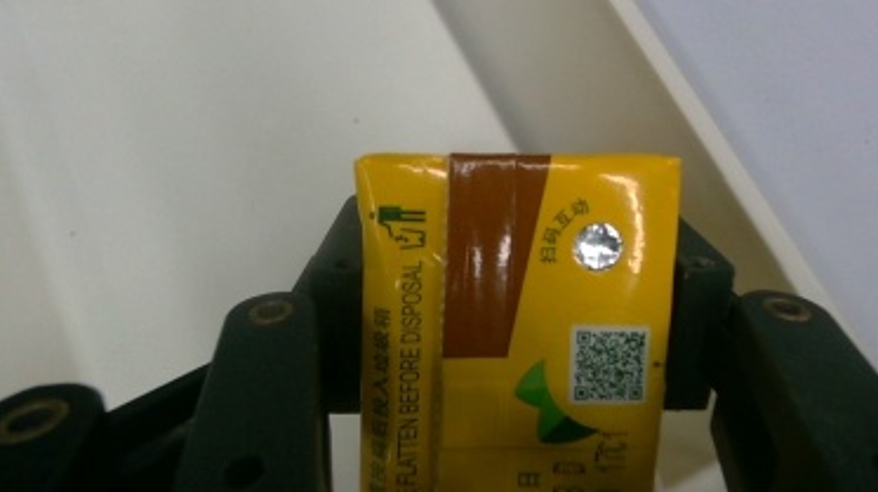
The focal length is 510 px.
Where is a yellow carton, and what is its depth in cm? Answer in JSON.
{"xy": [521, 243], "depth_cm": 7.2}
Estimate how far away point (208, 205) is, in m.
0.184
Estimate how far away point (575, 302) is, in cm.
7.2
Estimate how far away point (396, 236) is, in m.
0.072
